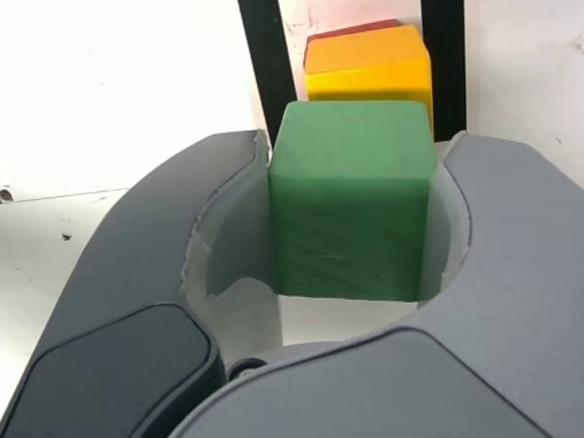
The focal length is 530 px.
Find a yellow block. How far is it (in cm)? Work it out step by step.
Pixel: (377, 63)
Edges: (306, 75), (429, 75)
Apparent size = 429 - 306 = 123 px
Physical size ≈ 3.9 cm
Distance from the camera = focal length * physical size / apparent size = 530 * 3.9 / 123 = 16.8 cm
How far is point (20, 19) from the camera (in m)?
0.25
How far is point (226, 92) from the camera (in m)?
0.26
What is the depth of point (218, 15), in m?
0.24
